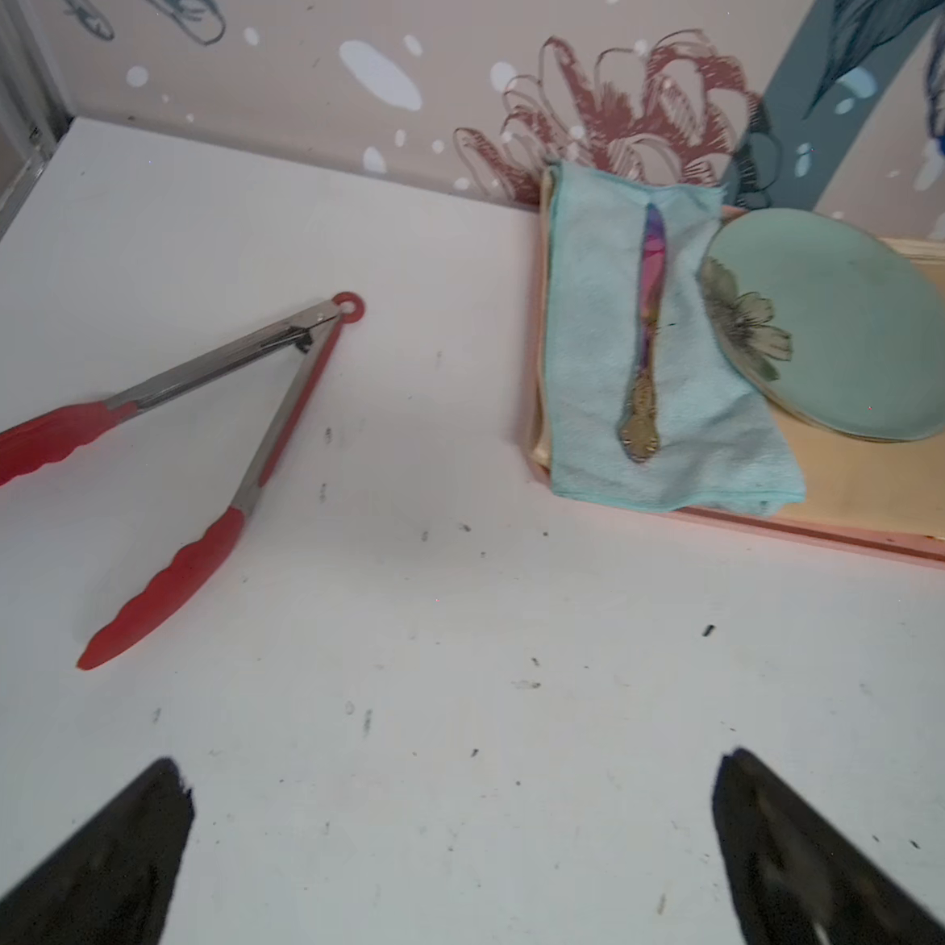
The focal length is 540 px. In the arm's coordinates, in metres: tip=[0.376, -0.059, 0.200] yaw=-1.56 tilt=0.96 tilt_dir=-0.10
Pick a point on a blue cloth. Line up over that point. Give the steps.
Blue cloth: at (722, 461)
Where the gripper would land: (381, 779)
Gap right in the image ≈ 0.189 m
Gap up in the image ≈ 0.152 m
Image right, in the arm's axes = (cos(yaw), sin(yaw)) = (cos(-1.56), sin(-1.56)) = (0.011, -1.000)
Image up, in the arm's axes = (-sin(yaw), cos(yaw)) = (1.000, 0.011)
Move = gap right · image right + gap up · image up = 0.189 · (0.011, -1.000) + 0.152 · (1.000, 0.011) = (0.154, -0.187) m
Goal = tip + move = (0.376, -0.059) + (0.154, -0.187) = (0.530, -0.246) m
Length of the move = √(0.154² + (-0.187)²) = 0.242 m
Lined up already (within 0.02 m)? 0.242 ≥ 0.02, so no
